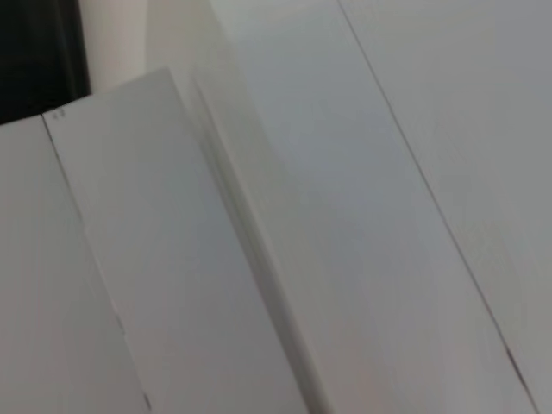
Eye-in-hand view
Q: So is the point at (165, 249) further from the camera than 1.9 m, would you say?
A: No.
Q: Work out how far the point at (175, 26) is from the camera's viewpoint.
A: 1.37 m.
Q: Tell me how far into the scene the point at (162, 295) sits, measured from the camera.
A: 1.42 m.
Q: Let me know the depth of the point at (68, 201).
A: 1.43 m.
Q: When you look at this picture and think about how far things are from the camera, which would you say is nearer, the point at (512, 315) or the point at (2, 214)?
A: The point at (512, 315).
